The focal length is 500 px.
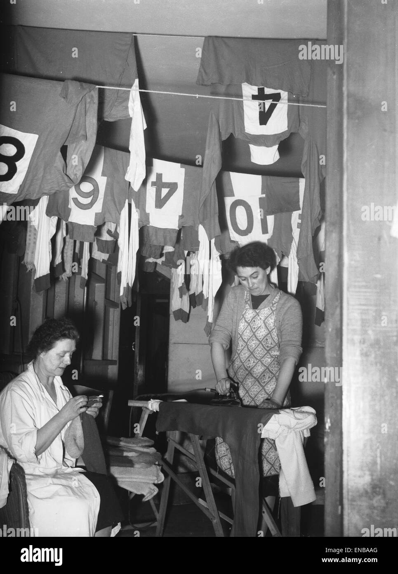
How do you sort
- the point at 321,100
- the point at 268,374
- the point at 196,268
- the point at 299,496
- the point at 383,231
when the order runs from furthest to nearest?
the point at 196,268
the point at 321,100
the point at 268,374
the point at 299,496
the point at 383,231

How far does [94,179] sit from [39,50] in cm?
127

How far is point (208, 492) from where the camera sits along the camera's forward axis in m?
3.35

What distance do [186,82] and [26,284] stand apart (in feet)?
11.1

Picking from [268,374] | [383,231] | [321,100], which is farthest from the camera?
[321,100]

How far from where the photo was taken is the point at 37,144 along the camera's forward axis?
3.75m

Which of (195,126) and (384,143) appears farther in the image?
(195,126)

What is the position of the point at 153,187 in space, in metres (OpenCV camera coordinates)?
(-0.48, -1.05, 5.29)

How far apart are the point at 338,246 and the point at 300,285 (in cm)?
588

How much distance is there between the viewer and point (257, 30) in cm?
426

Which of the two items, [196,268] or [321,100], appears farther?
[196,268]

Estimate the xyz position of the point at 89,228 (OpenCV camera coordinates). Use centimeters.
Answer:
(-116, -62, 534)

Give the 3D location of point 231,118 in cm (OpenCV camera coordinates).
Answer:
(29, -149, 446)

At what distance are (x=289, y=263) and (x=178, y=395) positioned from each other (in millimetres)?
2407

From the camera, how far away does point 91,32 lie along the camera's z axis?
425 cm

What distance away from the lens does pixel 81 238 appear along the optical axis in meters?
5.45

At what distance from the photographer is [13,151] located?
12.2ft

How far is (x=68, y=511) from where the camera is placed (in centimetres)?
280

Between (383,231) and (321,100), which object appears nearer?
(383,231)

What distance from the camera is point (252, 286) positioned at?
3.80 metres

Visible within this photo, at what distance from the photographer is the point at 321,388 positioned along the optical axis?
8.56 meters

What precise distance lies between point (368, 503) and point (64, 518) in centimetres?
171

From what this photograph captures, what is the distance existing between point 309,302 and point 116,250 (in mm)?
3482
